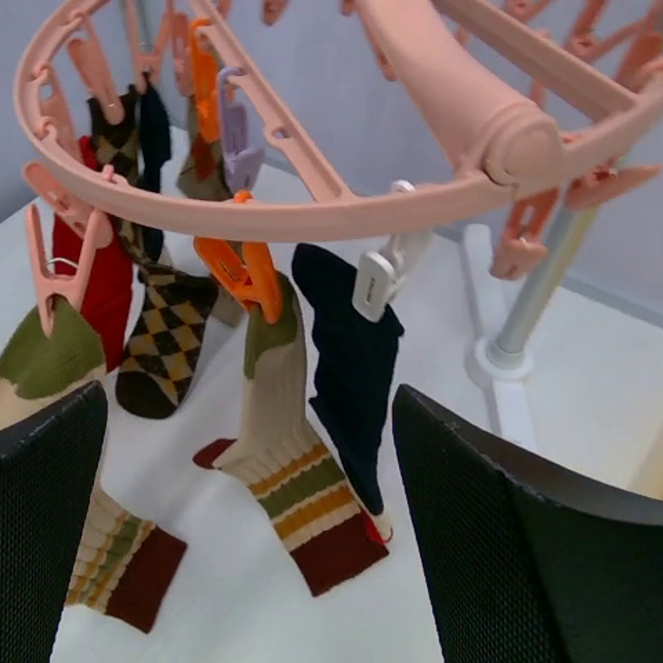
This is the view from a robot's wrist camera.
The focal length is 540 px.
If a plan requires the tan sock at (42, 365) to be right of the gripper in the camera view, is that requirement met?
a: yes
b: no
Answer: b
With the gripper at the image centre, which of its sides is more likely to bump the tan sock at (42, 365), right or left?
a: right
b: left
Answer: b
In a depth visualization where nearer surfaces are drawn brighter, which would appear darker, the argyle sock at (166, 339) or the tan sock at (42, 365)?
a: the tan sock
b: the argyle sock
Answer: b
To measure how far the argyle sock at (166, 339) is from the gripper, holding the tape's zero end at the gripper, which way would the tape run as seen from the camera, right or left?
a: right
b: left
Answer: b
